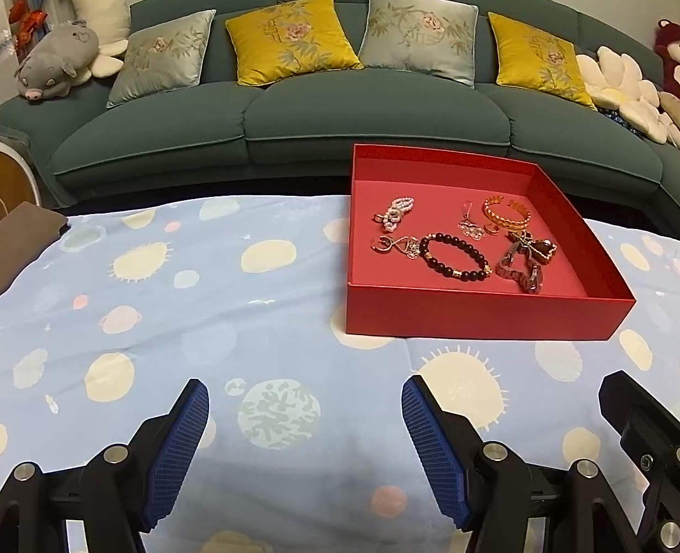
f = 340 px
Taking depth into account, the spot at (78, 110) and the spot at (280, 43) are 77.6 centimetres apart.
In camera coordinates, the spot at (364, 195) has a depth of 38.3 centimetres.
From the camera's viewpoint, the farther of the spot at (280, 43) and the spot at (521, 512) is the spot at (280, 43).
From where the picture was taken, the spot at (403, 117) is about 77.6 centimetres away.
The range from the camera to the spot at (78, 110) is 88.2 centimetres.
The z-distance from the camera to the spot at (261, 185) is 104.6 centimetres.
